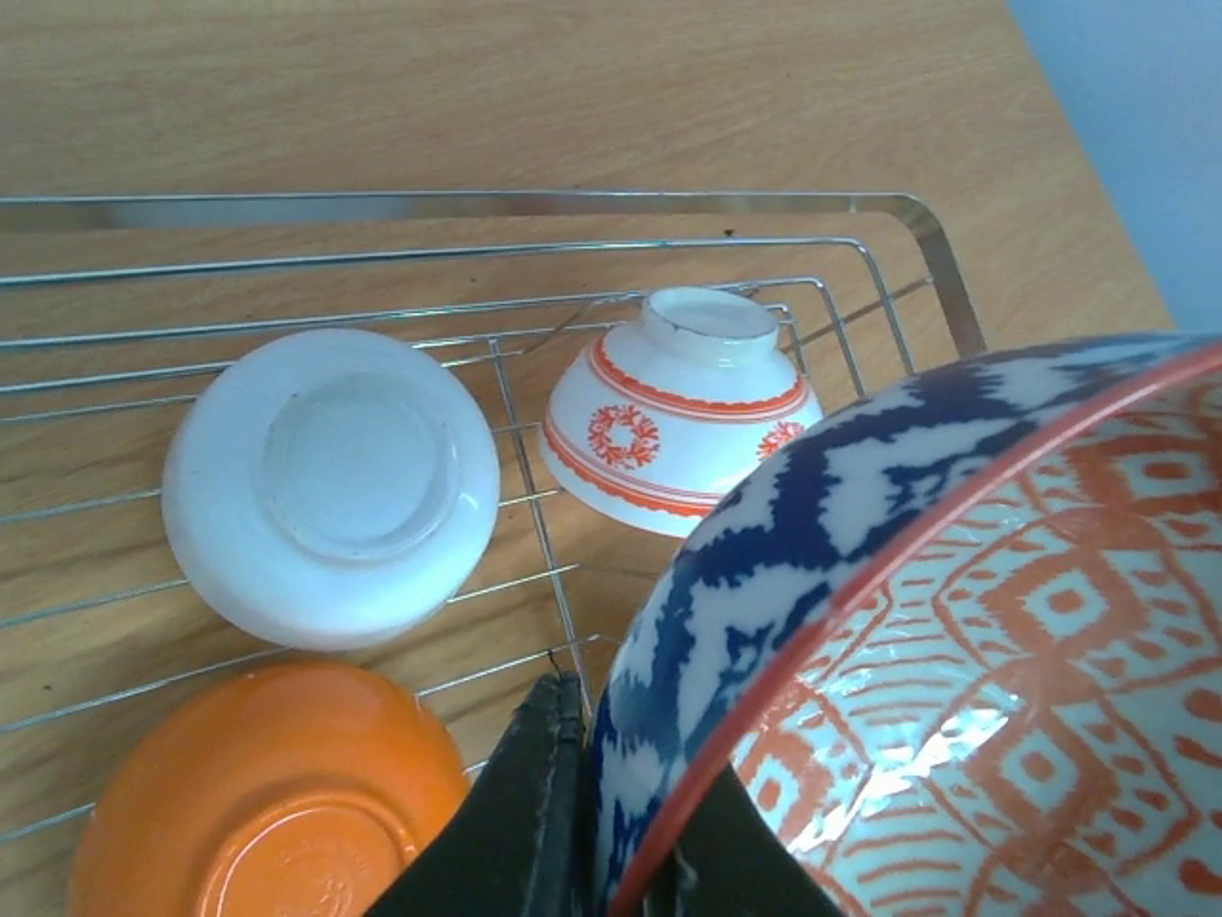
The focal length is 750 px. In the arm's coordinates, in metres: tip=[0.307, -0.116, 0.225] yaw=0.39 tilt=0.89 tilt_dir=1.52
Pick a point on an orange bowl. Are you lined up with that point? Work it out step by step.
Orange bowl: pixel (294, 788)
Where the gripper would land if lowered straight down: (372, 705)
Gap right in the image ≈ -0.021 m
Gap up in the image ≈ -0.020 m
Image right, in the arm's axes = (cos(yaw), sin(yaw)) = (cos(0.39), sin(0.39)) = (0.925, 0.380)
Image up, in the arm's axes = (-sin(yaw), cos(yaw)) = (-0.380, 0.925)
Move = gap right × image right + gap up × image up = -0.021 × (0.925, 0.380) + (-0.020) × (-0.380, 0.925) = (-0.012, -0.026) m
New position = tip + move = (0.307, -0.116) + (-0.012, -0.026) = (0.295, -0.142) m
Distance to move = √((-0.012)² + (-0.026)²) = 0.029 m
Lined up (within 0.02 m)? 0.029 ≥ 0.02, so no
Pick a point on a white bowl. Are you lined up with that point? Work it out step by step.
White bowl: pixel (333, 478)
Where the gripper would land if lowered straight down: (372, 705)
Gap right in the image ≈ -0.022 m
Gap up in the image ≈ 0.063 m
Image right, in the arm's axes = (cos(yaw), sin(yaw)) = (cos(0.39), sin(0.39)) = (0.925, 0.380)
Image up, in the arm's axes = (-sin(yaw), cos(yaw)) = (-0.380, 0.925)
Move = gap right × image right + gap up × image up = -0.022 × (0.925, 0.380) + 0.063 × (-0.380, 0.925) = (-0.044, 0.050) m
New position = tip + move = (0.307, -0.116) + (-0.044, 0.050) = (0.263, -0.066) m
Distance to move = √((-0.044)² + 0.050²) = 0.067 m
Lined up (within 0.02 m)? 0.067 ≥ 0.02, so no
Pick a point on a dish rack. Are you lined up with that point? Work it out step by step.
Dish rack: pixel (134, 297)
Where the gripper would land if lowered straight down: (372, 705)
Gap right in the image ≈ -0.094 m
Gap up in the image ≈ 0.143 m
Image right, in the arm's axes = (cos(yaw), sin(yaw)) = (cos(0.39), sin(0.39)) = (0.925, 0.380)
Image up, in the arm's axes = (-sin(yaw), cos(yaw)) = (-0.380, 0.925)
Move = gap right × image right + gap up × image up = -0.094 × (0.925, 0.380) + 0.143 × (-0.380, 0.925) = (-0.141, 0.097) m
New position = tip + move = (0.307, -0.116) + (-0.141, 0.097) = (0.166, -0.019) m
Distance to move = √((-0.141)² + 0.097²) = 0.171 m
Lined up (within 0.02 m)? 0.171 ≥ 0.02, so no
